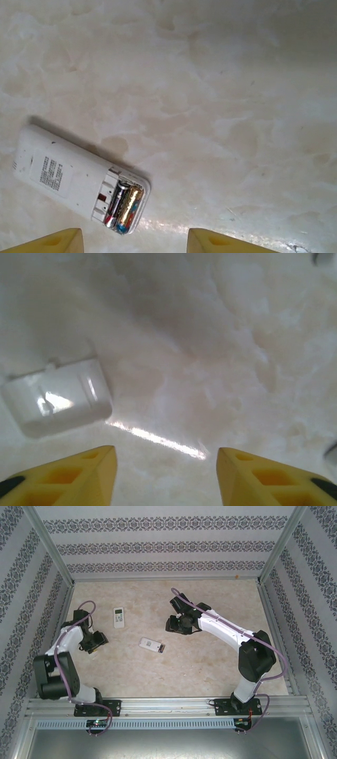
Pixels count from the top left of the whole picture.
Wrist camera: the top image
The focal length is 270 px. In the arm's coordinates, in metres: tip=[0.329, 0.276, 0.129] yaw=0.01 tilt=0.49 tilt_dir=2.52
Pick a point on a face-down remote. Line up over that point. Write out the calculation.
Face-down remote: at (62, 171)
Going straight down, the gripper lands at: (195, 163)
Offset right in the picture ≈ -0.107 m
Offset up in the picture ≈ -0.014 m
Picture right, in the arm's axes = (cos(yaw), sin(yaw)) = (cos(0.01), sin(0.01)) = (1.000, 0.010)
Picture up, in the arm's axes = (-sin(yaw), cos(yaw)) = (-0.010, 1.000)
Move = offset right · picture right + offset up · picture up = -0.107 · (1.000, 0.010) + (-0.014) · (-0.010, 1.000) = (-0.107, -0.015) m
New position = tip + move = (0.329, 0.276) + (-0.107, -0.015) = (0.222, 0.261) m
Distance to move = √((-0.107)² + (-0.015)²) = 0.108 m
Lined up already (within 0.02 m)? 0.108 ≥ 0.02, so no
